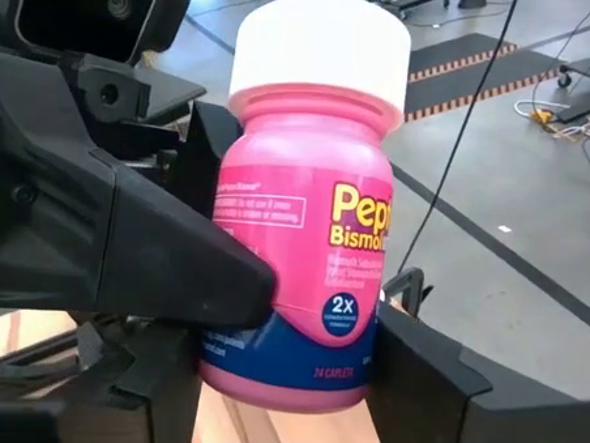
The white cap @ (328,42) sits 0.062 meters from the gripper's fingertips.
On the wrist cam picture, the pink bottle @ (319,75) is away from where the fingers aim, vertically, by 0.056 meters up.
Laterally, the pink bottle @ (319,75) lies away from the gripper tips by 0.004 meters to the right.
